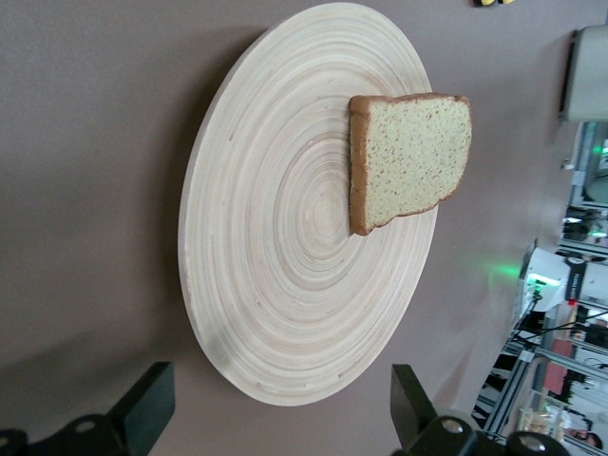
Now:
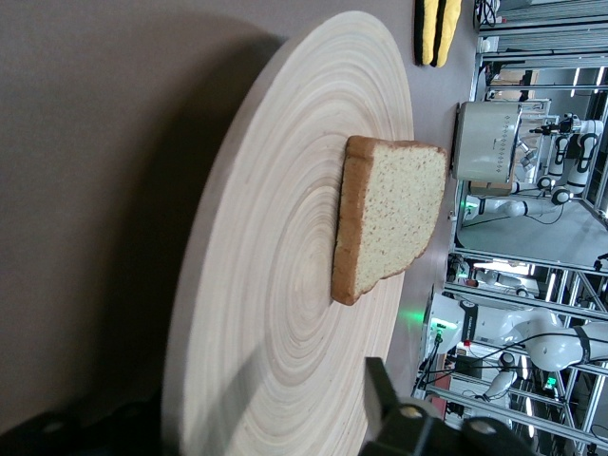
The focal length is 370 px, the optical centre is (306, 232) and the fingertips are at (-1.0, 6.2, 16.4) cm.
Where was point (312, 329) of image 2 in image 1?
[329, 251]
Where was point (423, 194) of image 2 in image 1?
[440, 141]
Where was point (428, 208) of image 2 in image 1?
[451, 154]
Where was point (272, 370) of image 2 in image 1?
[285, 273]
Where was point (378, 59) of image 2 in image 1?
[366, 31]
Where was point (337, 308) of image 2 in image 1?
[359, 239]
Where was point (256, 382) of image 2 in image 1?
[268, 276]
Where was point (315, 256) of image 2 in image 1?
[327, 195]
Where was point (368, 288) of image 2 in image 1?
[382, 222]
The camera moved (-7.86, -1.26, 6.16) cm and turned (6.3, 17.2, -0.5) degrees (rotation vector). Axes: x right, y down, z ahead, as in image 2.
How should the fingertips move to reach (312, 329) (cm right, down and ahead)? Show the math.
Match in image 1: (329, 251)
Lens distortion: small
Without the rotation = (329, 251) rotated by (-6.3, -17.2, 0.5) degrees = (215, 293)
Parallax in x = 215 − 312 = -97 px
Pixels from centre = 215 − 306 = -91 px
Depth = (focal length × move right − pixels from centre × move ahead) ÷ parallax = (370 × (-7.86) − (-91) × 6.16) ÷ (-97) = (-2908.2 − (-560.56)) ÷ (-97) = -2347.64 ÷ (-97) = 24.2 cm
Right of the camera = (x − centre x) × depth ÷ focal length = (312 − 306) × 24.2 ÷ 370 = 0.4 cm
Down from the camera = (y − centre y) × depth ÷ focal length = (329 − 232) × 24.2 ÷ 370 = 6.3 cm
From the fingertips = (right, down, depth) − fingertips = (0.4, 6.3, 24.2) − (-1.0, 6.2, 16.4) = (1.4, 0.1, 7.8) cm
Between the fingers? no
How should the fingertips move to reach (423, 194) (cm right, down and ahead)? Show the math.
Match in image 1: (440, 141)
Lens distortion: small
Without the rotation = (440, 141) rotated by (-6.3, -17.2, 0.5) degrees = (323, 188)
Parallax in x = 323 − 423 = -100 px
Pixels from centre = 323 − 306 = 17 px
Depth = (focal length × move right − pixels from centre × move ahead) ÷ parallax = (370 × (-7.86) − 17 × 6.16) ÷ (-100) = (-2908.2 − 104.72) ÷ (-100) = -3012.92 ÷ (-100) = 30.1 cm
Right of the camera = (x − centre x) × depth ÷ focal length = (423 − 306) × 30.1 ÷ 370 = 9.5 cm
Down from the camera = (y − centre y) × depth ÷ focal length = (194 − 232) × 30.1 ÷ 370 = -3.1 cm
From the fingertips = (right, down, depth) − fingertips = (9.5, -3.1, 30.1) − (-1.0, 6.2, 16.4) = (10.5, -9.3, 13.7) cm
Between the fingers? no
